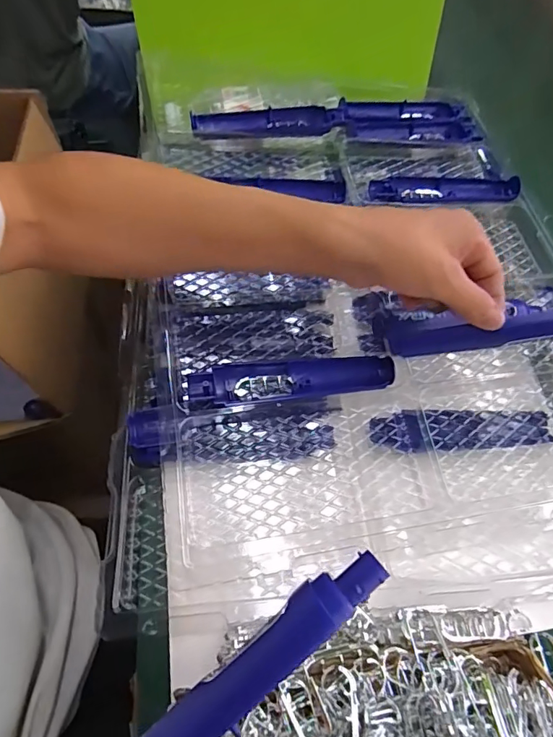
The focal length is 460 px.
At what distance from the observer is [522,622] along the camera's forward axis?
343 mm

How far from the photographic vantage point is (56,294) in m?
0.544

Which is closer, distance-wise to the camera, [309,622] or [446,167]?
[309,622]

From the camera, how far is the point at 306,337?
17.01 inches

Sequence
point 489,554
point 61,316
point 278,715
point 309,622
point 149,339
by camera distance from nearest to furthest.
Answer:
1. point 309,622
2. point 278,715
3. point 489,554
4. point 149,339
5. point 61,316

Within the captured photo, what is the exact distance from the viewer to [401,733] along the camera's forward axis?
0.276 meters

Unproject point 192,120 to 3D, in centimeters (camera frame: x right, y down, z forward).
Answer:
(-8.9, -26.6, 50.9)

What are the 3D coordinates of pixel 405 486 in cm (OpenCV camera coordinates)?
(10.8, 9.9, 38.1)

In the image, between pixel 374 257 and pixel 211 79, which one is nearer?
pixel 374 257

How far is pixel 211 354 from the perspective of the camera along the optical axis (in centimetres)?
42.0

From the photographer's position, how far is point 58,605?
0.443 meters

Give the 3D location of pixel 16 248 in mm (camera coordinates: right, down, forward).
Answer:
(-188, -86, 346)

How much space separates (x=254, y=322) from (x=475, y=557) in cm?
27.5

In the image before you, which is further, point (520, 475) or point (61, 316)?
point (61, 316)

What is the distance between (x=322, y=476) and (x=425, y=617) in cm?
12.4

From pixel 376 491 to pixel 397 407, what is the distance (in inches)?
3.14

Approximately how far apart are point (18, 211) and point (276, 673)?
1.060 feet

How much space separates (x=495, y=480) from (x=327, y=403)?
15.5cm

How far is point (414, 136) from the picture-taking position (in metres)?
0.572

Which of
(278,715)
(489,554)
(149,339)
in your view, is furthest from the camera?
(149,339)

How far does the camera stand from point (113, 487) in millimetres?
374

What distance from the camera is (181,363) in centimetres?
41.6

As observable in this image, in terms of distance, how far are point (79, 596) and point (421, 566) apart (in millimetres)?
335
